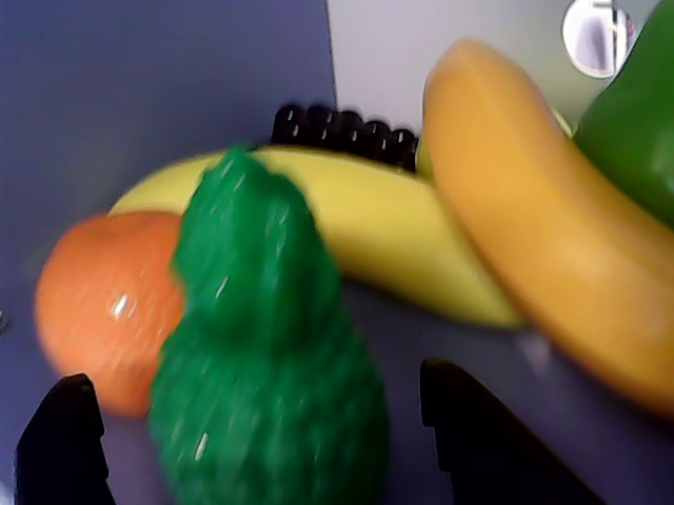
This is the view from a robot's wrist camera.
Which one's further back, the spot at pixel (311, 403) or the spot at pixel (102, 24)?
the spot at pixel (102, 24)
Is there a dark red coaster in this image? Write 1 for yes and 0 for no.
0
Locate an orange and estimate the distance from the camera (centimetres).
(99, 300), 15.4 centimetres
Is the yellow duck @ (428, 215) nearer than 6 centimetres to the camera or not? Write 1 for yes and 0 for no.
not visible
